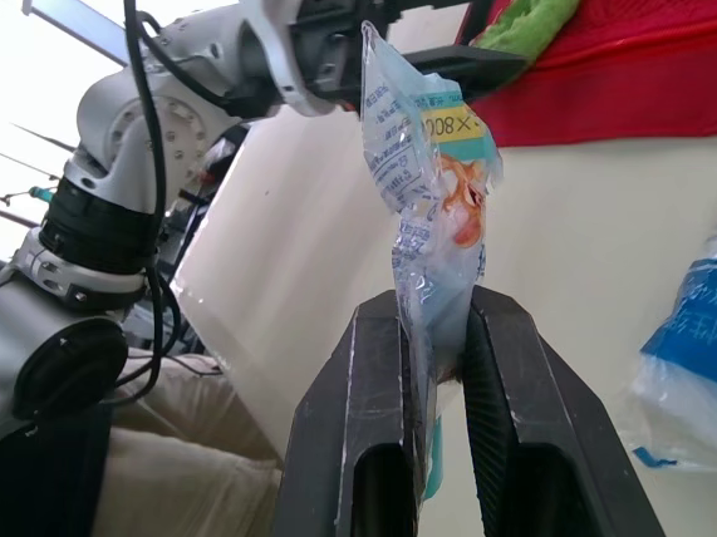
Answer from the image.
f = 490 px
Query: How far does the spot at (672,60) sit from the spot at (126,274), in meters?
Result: 0.301m.
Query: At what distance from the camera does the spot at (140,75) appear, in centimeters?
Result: 25.0cm.
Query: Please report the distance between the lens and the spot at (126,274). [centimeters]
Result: 29.8cm.
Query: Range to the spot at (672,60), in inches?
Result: 7.7in.
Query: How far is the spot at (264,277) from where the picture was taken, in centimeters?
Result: 43.5cm.
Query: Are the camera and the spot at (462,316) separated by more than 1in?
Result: Yes.
